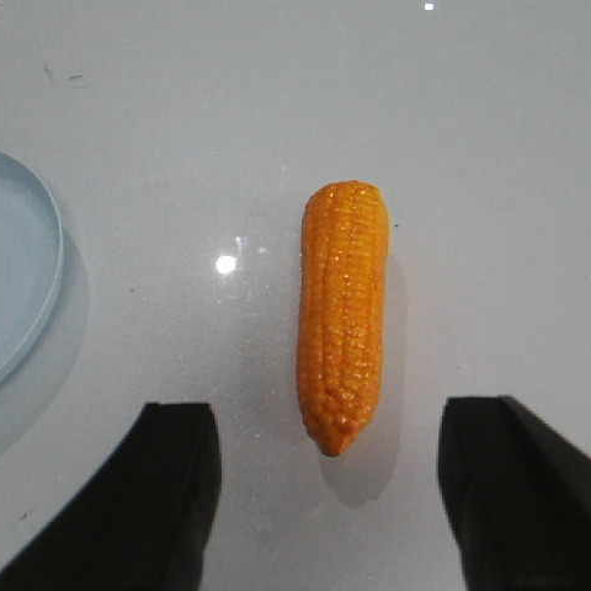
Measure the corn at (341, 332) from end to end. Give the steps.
Physical span ≈ 13.2 cm
Edge pixels: (337, 455), (347, 182)
Apparent span = √((347 - 337)² + (455 - 182)²) = 273 px
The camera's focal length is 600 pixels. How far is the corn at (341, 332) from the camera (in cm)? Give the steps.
Distance = focal length × physical span / apparent span = 600 × 13.2 / 273 = 29.0 cm
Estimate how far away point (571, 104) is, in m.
0.375
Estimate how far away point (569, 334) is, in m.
0.302
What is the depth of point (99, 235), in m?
0.346
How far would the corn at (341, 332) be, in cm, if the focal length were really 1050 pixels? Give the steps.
Distance = focal length × physical span / apparent span = 1050 × 13.2 / 273 = 50.8 cm
